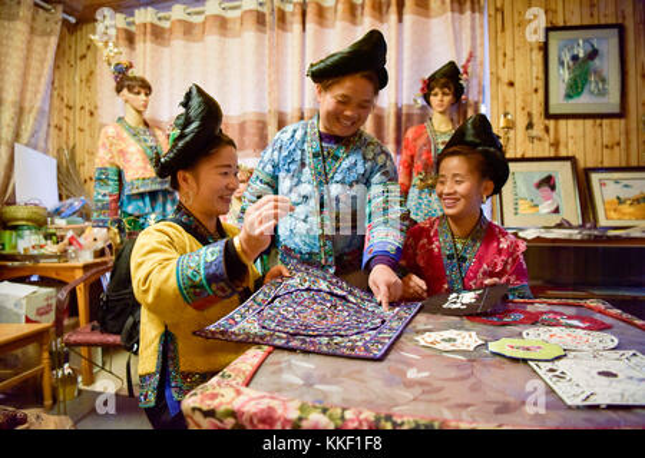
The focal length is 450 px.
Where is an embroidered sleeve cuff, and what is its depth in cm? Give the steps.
Location: (207, 275)
Edges: (188, 304), (227, 239)
Apparent size = sqrt((227 - 188)**2 + (304 - 239)**2) = 76 px
Real size ~ 19.3 cm
Depth = focal length * real size / apparent size = 450 * 19.3 / 76 = 114.3 cm
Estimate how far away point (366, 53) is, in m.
1.657
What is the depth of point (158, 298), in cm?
118.7
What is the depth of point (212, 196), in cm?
149.0
